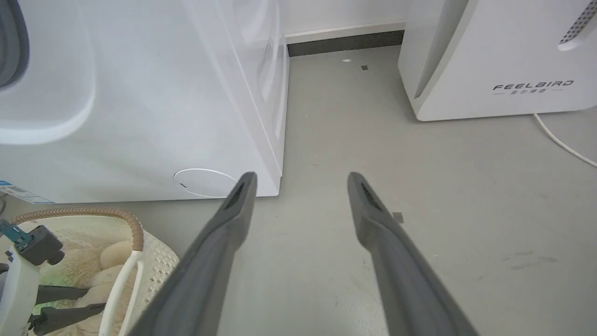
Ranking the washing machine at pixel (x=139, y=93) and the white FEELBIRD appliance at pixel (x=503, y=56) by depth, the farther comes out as the white FEELBIRD appliance.
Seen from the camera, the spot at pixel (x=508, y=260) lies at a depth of 35.7cm.
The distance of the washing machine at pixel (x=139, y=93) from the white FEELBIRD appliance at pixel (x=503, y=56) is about 52.6cm.
